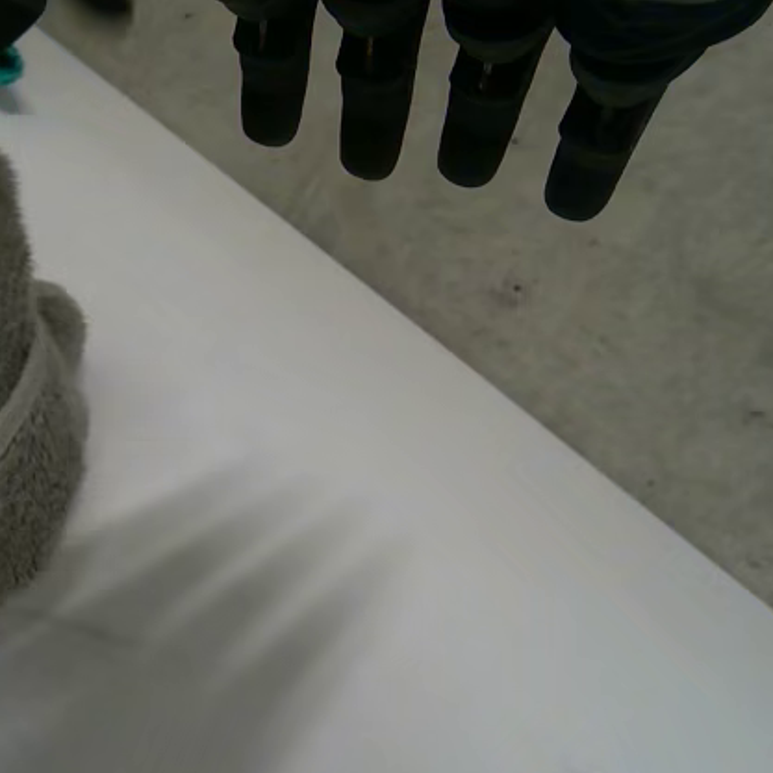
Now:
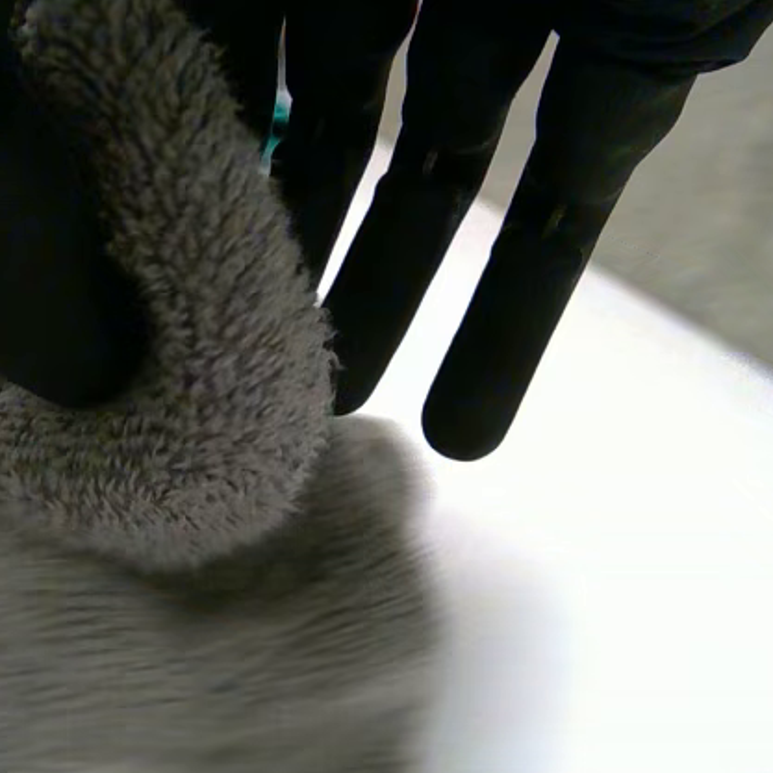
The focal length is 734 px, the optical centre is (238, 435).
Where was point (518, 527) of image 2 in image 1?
[174, 370]
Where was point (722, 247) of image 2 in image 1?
[347, 188]
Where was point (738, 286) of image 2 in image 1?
[357, 218]
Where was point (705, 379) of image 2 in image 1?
[328, 285]
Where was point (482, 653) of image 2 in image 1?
[142, 435]
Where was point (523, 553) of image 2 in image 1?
[175, 384]
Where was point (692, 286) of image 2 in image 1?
[329, 216]
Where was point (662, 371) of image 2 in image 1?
[298, 278]
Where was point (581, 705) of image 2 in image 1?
[199, 462]
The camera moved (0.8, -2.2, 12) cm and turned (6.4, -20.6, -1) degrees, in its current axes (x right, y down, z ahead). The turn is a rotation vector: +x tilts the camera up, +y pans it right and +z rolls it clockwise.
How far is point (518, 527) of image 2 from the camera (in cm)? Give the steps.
Match in image 1: (174, 370)
Lens distortion: small
Corrected for the turn = (174, 370) rotated by (-6.4, 20.6, 1) degrees = (444, 453)
Parallax in x = 444 − 518 = -74 px
Pixels from centre = 444 − 238 = 206 px
Depth = (focal length × move right − pixels from centre × move ahead) ÷ parallax = (734 × 0.8 − 206 × 12) ÷ (-74) = (587.2 − 2472) ÷ (-74) = -1884.8 ÷ (-74) = 25.5 cm
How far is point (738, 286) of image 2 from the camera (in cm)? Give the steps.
Match in image 1: (357, 218)
Lens distortion: too large to triangulate
Depth by eye ≈ 49.3 cm
